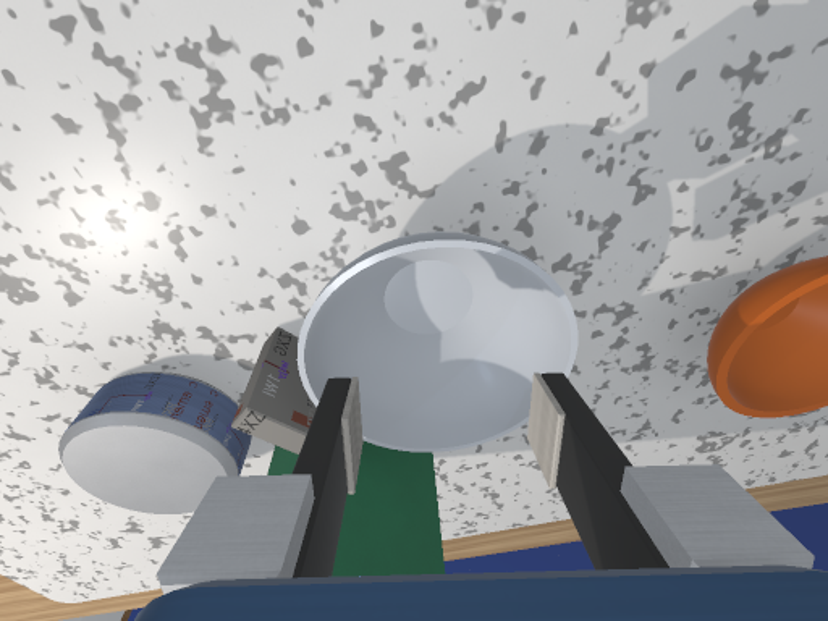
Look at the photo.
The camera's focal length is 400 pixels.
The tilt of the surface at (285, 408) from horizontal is 90°.
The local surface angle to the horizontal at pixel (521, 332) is 56°.
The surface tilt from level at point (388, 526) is 90°.
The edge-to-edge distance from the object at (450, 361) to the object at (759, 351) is 79 mm.
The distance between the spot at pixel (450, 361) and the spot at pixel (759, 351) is 167 mm.
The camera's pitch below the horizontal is 55°.
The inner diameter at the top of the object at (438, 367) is 99 mm.
